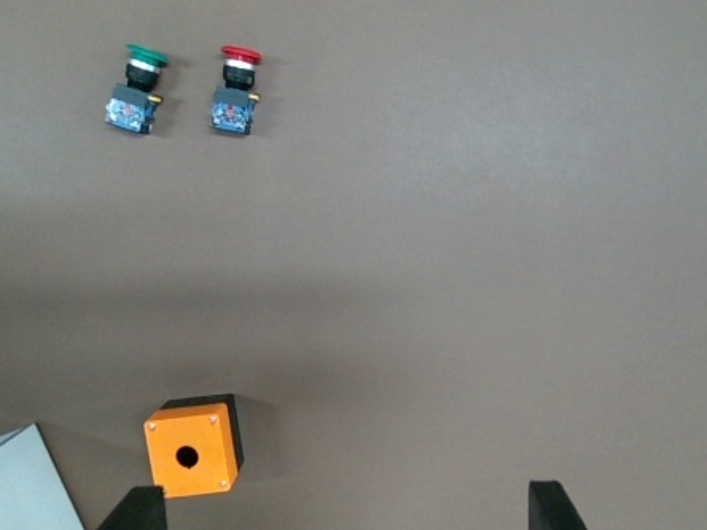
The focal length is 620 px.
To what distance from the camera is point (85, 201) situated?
0.633 m

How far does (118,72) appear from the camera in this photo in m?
0.616

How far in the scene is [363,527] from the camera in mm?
658

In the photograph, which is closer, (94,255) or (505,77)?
(505,77)

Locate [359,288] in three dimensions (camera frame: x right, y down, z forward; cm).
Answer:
(0.6, 2.4, 62.8)

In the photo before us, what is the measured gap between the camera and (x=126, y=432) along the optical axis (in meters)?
0.659

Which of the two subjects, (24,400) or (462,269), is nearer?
(462,269)

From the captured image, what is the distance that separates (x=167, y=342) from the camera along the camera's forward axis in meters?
0.645

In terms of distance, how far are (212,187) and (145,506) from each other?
0.510 m

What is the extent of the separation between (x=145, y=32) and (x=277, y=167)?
18.2 cm

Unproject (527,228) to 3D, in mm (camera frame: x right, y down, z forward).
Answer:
(176, -37, 612)

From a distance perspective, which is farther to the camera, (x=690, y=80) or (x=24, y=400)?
(x=24, y=400)

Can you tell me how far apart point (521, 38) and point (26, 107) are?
0.491 metres

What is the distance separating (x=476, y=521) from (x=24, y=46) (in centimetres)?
66.7

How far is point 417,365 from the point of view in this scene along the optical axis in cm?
63.4

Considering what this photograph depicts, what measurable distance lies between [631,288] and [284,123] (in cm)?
38.8

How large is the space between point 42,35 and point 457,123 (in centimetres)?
41.4

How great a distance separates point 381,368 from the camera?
2.089ft

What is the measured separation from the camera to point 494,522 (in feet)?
2.132

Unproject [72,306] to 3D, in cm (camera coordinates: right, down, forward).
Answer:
(-28.7, 4.3, 64.6)

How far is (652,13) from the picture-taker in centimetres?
58.1
